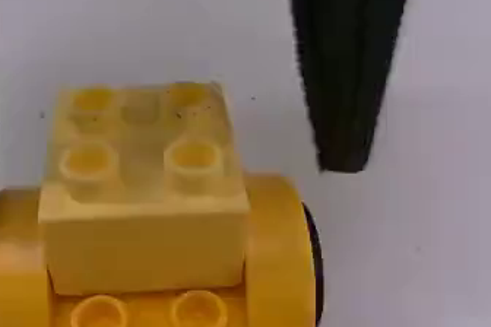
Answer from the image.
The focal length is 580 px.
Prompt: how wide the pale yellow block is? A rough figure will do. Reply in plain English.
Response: About 3 centimeters, judging by the image.

